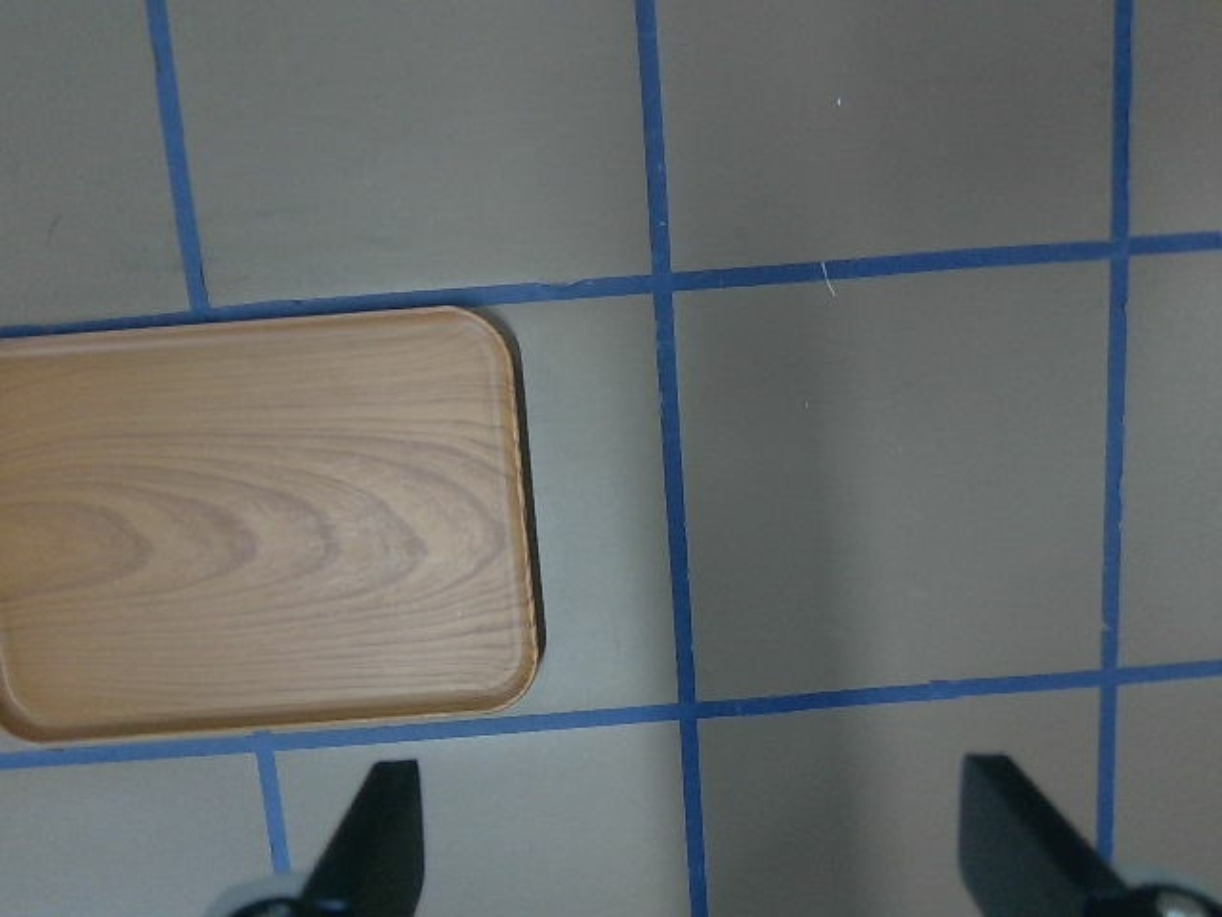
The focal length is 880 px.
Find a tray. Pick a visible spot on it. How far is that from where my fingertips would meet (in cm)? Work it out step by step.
Where the fingertips would meet: at (684, 779), depth ≈ 16.0 cm
Tray: at (264, 526), depth ≈ 48.2 cm
Forward = object depth − fingertip depth = 48.2 − 16.0 = 32.2 cm
Right of the fingertips ≈ -20.5 cm
Down from the fingertips ≈ -2.1 cm
Distance = √(forward² + right² + down²) = √(32.2² + (-20.5)² + (-2.1)²) = 38.2 cm
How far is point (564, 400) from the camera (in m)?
0.475
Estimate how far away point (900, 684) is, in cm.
50.4
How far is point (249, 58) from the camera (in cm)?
44.4
